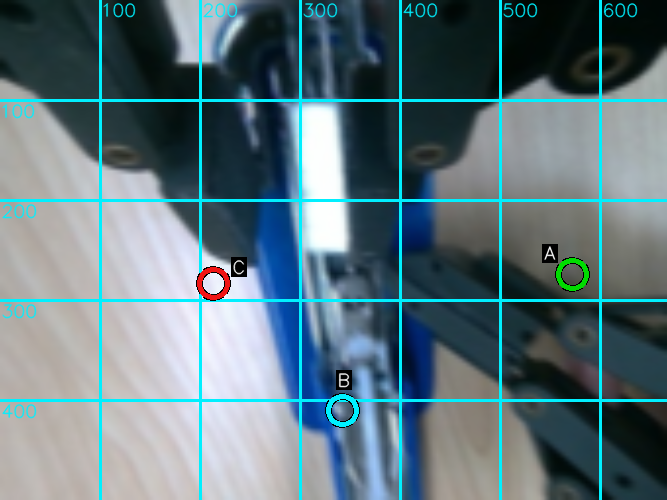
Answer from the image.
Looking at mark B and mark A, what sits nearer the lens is mark B.
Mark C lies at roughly 15 cm from the camera.
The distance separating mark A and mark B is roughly 9 cm.
